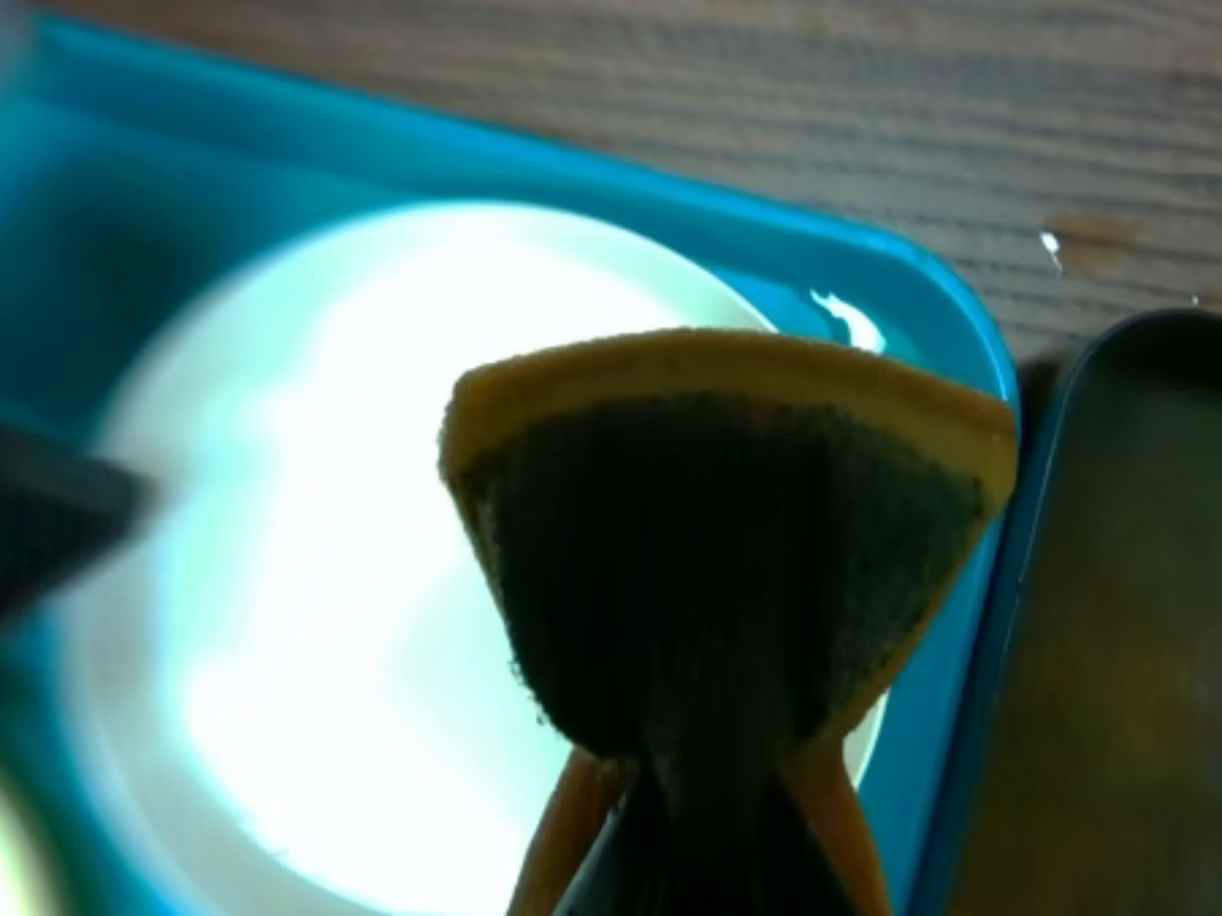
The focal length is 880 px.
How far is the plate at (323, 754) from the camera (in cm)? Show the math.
Real span ≈ 18.5 cm
Edges: (196, 914), (514, 205)
Span in pixels = √((514 − 196)² + (914 − 205)²) = 777 px
Distance from the camera = focal length × real span ÷ span in pixels = 880 × 18.5 ÷ 777 = 21.0 cm
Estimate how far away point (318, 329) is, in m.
0.206
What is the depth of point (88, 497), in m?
0.181
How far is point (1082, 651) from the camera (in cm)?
21.8
